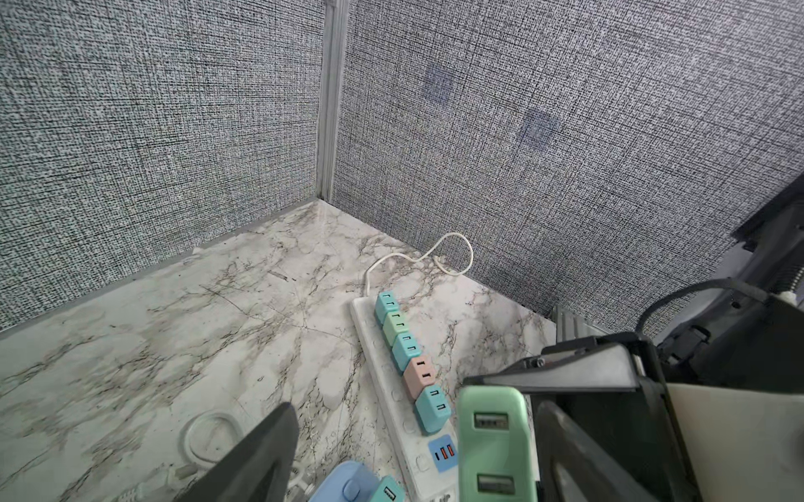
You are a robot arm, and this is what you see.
Along the line the hand is pointing, how far ahead of the fingertips does the long white power strip @ [390, 394] lie, in cm? Return JSON. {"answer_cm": 20.3}
Should the end effector go left or right so it's aligned with the long white power strip @ [390, 394]? Return JSON. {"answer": "left"}
